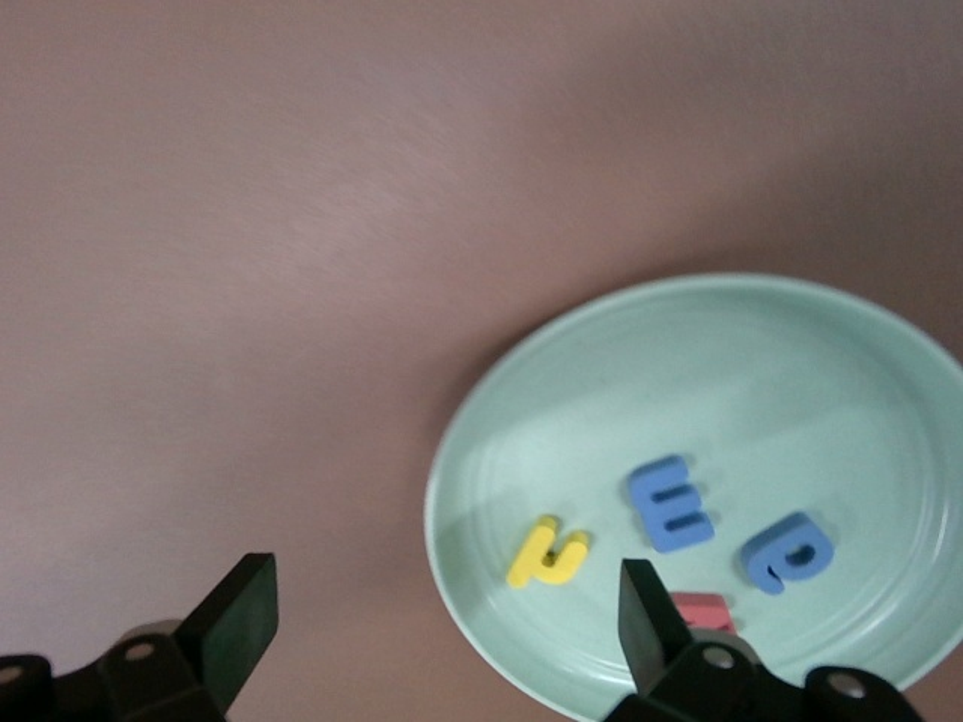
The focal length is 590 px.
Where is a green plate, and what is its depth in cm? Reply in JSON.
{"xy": [804, 399], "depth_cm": 20.8}
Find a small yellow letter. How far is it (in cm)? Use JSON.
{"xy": [536, 560], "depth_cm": 23.9}
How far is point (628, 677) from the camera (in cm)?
25.4
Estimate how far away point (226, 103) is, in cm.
20.3
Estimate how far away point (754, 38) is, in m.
0.176
